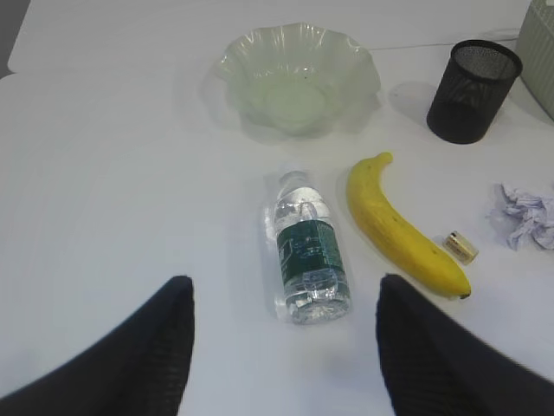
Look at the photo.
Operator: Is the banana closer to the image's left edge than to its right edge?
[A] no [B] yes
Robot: A
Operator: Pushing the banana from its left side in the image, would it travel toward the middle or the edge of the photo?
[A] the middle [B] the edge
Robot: B
